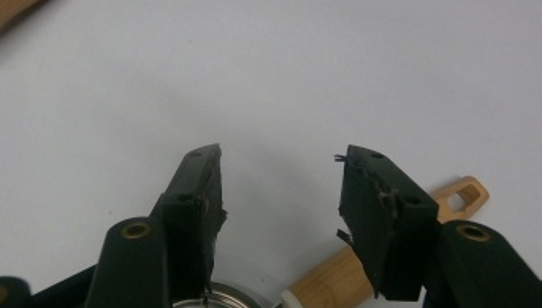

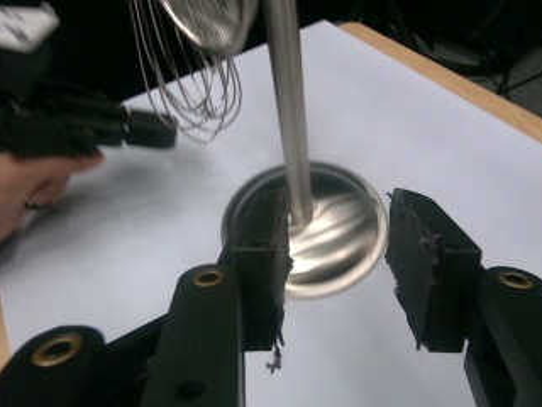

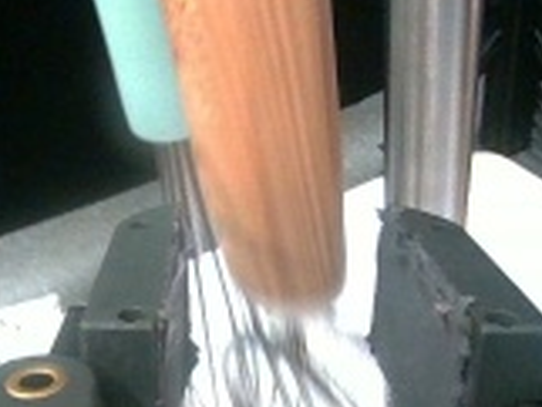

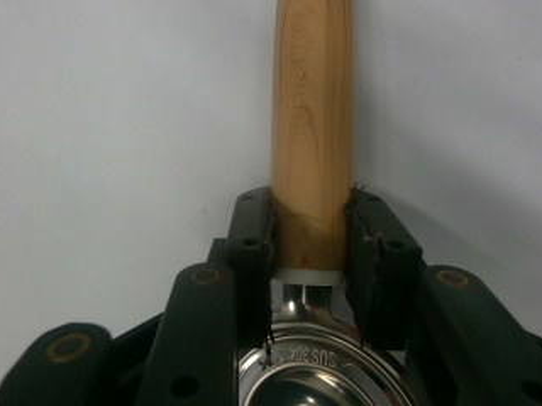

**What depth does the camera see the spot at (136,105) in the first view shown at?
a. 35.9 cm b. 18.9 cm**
b

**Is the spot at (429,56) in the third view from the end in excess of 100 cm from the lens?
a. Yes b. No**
a

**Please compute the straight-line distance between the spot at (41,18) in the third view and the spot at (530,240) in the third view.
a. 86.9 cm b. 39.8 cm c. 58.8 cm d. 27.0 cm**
a

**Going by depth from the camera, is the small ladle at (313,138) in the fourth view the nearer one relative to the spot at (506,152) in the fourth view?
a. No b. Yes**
b

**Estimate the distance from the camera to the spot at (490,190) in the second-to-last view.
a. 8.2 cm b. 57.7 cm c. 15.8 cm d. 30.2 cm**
b

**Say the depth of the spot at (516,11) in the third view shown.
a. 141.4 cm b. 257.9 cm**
a

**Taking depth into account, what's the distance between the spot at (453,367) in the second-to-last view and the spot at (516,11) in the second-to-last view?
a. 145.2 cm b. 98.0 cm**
a

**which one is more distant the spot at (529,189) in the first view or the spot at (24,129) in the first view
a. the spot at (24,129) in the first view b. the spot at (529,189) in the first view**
b

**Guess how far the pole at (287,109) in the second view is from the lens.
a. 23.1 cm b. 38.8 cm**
a

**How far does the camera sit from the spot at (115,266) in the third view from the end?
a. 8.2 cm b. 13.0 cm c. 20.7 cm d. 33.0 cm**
d

